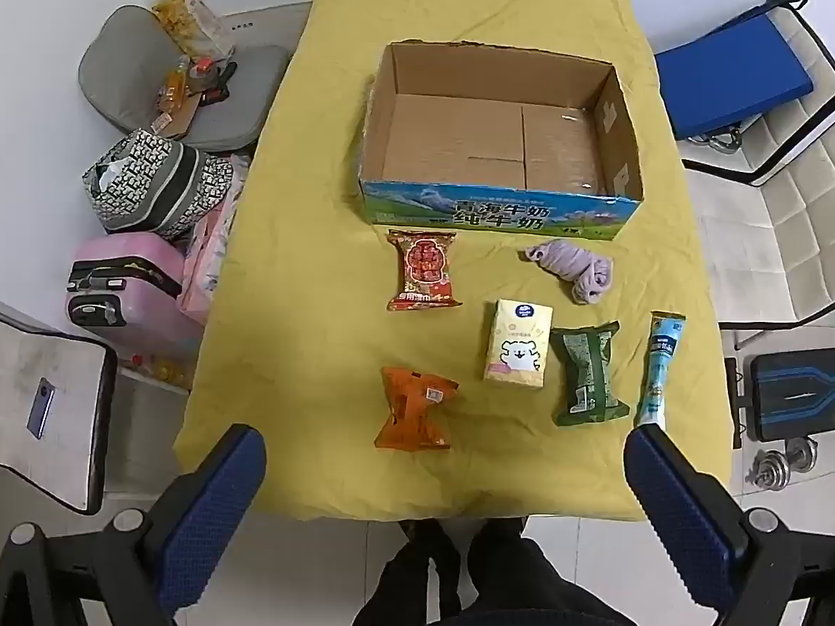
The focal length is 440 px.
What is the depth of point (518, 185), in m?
0.58
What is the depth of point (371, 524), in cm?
107.3
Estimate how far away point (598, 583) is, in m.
1.00
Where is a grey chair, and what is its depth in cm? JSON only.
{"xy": [118, 78], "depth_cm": 84.1}
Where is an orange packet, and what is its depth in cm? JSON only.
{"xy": [413, 411], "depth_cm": 44.6}
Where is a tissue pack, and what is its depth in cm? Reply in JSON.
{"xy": [517, 344], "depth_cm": 46.7}
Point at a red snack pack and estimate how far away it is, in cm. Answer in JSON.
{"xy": [424, 270], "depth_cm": 51.9}
